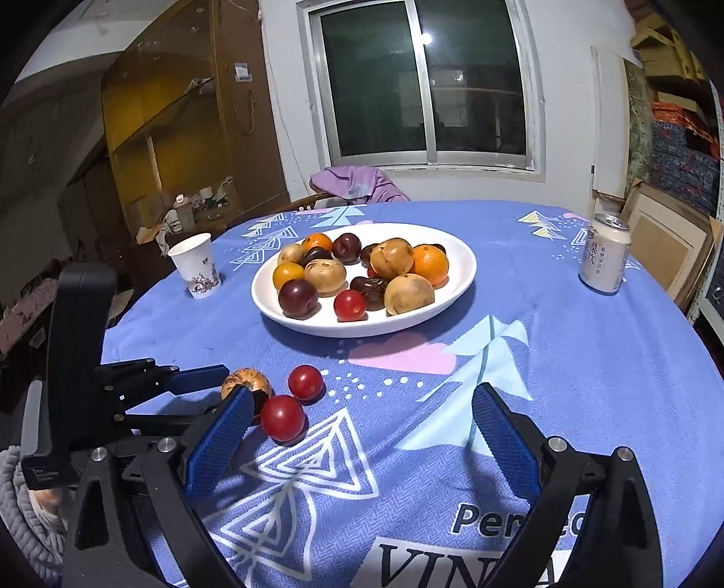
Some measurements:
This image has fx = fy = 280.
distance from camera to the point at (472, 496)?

Roughly 0.126 m from the viewpoint.

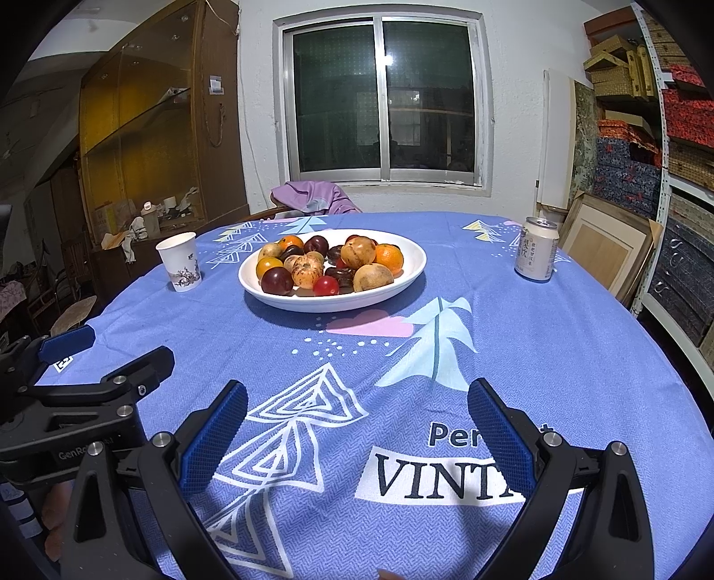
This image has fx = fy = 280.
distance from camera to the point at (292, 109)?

Roughly 1.289 m from the viewpoint.

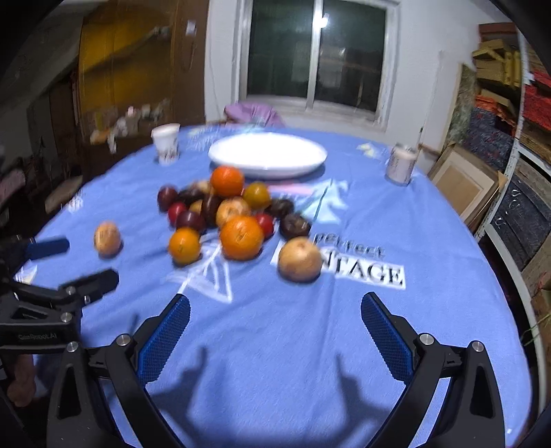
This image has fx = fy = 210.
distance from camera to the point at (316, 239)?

Roughly 0.269 m from the viewpoint.

